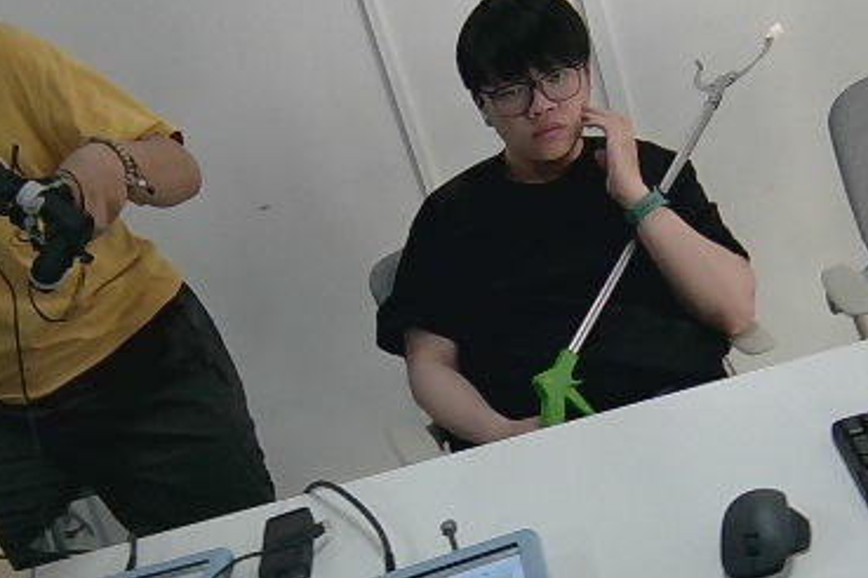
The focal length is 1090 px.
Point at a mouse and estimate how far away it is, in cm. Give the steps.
Position in the image: (763, 532)
Edge pixels: (720, 534), (810, 534)
Size in the image = 810 − 720 = 90 px
True size ≈ 7.3 cm
Distance from the camera = focal length × true size / size in the image = 1090 × 7.3 / 90 = 88.4 cm
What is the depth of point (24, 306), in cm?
153.6
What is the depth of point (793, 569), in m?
0.885
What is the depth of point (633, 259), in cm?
160.2
